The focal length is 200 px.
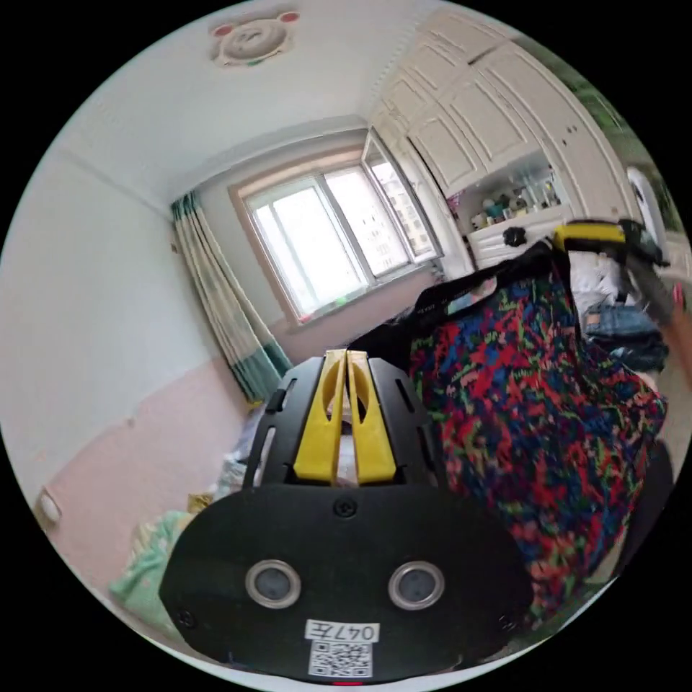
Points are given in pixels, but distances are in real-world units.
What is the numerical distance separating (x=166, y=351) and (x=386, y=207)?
3913mm

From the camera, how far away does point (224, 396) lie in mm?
2313

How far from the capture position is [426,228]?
2.67 m

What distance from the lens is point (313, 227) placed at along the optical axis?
304.1cm

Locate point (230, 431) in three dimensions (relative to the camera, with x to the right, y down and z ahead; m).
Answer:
(-1.419, 0.957, 2.079)

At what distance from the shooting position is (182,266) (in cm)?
222.7

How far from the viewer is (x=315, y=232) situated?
308.1cm

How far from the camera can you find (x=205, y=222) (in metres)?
2.21

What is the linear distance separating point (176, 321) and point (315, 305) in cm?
217.9

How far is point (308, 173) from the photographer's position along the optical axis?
2622 millimetres

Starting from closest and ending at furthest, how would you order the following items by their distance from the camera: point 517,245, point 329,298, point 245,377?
point 517,245 → point 245,377 → point 329,298

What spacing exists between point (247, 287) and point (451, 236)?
3.14 metres

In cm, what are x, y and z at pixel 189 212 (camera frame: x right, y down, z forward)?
(-243.8, -214.0, 206.7)

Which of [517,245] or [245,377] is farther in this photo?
[245,377]

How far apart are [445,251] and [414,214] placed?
0.82 metres

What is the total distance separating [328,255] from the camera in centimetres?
325.4

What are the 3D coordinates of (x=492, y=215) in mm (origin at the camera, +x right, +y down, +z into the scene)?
(1916, -1809, 1905)

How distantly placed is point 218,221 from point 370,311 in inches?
114.95

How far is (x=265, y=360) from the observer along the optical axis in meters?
2.80

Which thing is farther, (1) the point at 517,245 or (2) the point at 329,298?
(2) the point at 329,298

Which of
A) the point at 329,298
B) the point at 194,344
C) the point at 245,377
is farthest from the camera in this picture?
the point at 329,298

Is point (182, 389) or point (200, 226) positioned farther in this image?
point (200, 226)

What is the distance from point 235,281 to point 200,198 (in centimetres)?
171.0
